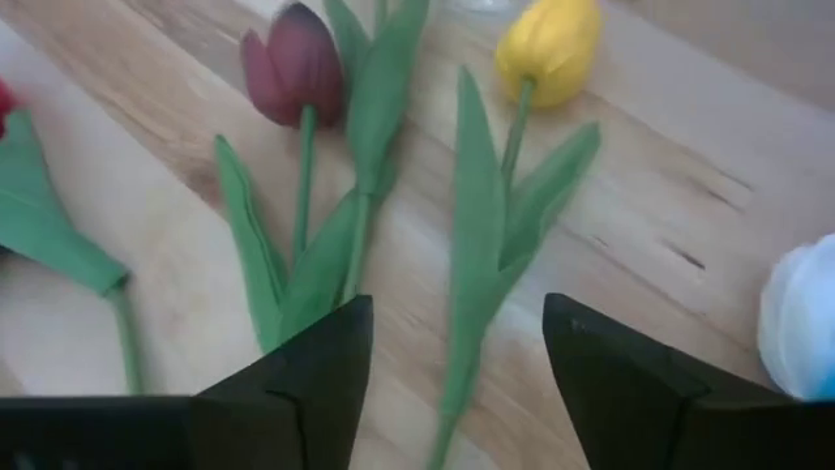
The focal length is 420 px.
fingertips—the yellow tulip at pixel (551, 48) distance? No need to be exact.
It measures 10 cm.

